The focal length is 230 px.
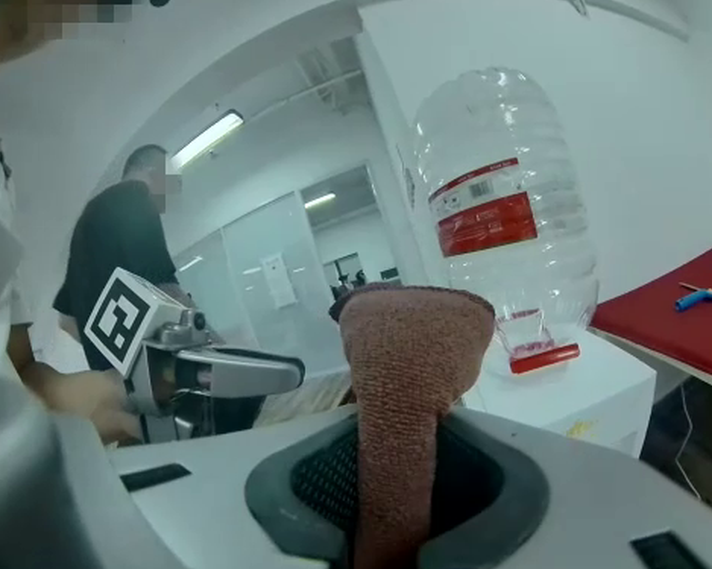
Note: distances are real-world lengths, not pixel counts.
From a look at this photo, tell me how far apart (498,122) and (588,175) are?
2.193ft

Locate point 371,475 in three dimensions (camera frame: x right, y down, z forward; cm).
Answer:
(0.3, 6.8, 6.8)

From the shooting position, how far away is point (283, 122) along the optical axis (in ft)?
8.644

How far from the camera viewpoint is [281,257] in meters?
2.870

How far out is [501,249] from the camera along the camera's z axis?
0.800 ft

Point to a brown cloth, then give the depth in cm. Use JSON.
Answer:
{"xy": [404, 386], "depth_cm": 7.2}

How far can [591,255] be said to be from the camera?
0.210 m

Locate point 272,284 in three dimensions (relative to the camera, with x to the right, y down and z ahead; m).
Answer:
(-1.070, -0.002, 2.931)

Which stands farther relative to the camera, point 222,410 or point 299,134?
point 299,134

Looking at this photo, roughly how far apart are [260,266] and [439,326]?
3139 millimetres

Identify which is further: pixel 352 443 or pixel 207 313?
pixel 207 313

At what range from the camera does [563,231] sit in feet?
0.676

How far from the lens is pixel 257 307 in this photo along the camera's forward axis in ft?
9.875

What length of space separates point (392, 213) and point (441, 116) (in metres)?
2.261

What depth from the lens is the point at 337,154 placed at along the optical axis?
255.8 centimetres

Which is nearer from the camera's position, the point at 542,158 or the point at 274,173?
the point at 542,158

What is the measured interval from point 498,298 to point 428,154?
23.7 cm

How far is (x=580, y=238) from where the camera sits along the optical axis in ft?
0.676
